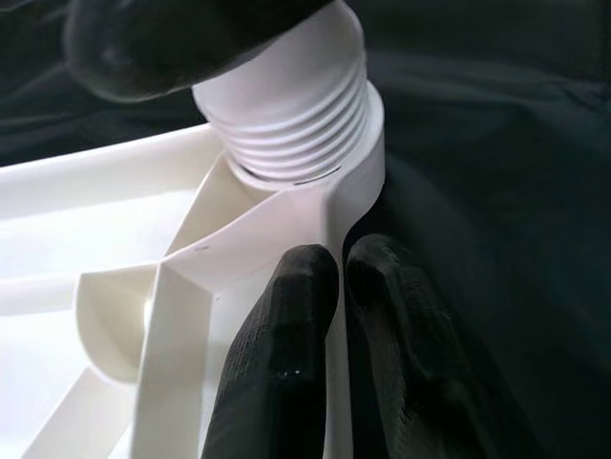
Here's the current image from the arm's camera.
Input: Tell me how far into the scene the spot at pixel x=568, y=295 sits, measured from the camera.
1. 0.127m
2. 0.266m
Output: 1
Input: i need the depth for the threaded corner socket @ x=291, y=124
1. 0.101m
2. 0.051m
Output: 1
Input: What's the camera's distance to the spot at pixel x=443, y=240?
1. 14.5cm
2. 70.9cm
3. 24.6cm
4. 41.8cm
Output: 1
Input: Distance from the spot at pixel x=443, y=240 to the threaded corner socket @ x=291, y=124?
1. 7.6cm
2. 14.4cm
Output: 1
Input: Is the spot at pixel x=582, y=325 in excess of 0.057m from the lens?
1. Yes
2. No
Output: 1
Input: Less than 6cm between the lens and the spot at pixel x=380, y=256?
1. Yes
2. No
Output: 2
